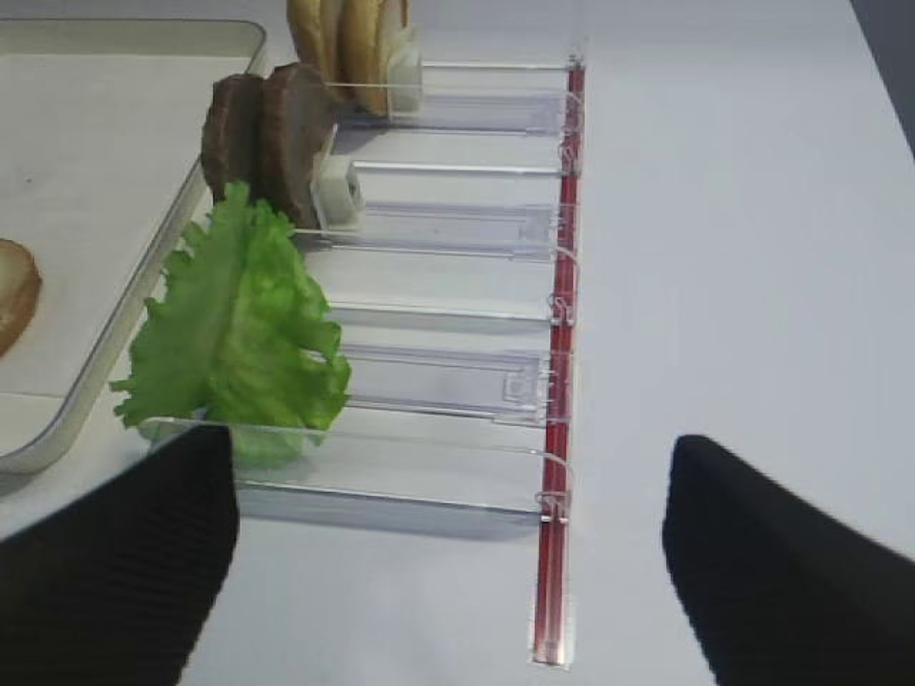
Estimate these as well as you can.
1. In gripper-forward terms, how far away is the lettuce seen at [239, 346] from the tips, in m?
Looks like 0.166 meters.
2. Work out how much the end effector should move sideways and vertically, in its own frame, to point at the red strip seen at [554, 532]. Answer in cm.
Go 4.0 centimeters right and 12.3 centimeters down.
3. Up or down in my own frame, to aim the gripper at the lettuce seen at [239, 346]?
It's down.
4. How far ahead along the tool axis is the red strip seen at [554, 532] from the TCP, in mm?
137 millimeters ahead.
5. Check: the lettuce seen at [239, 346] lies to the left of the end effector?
yes
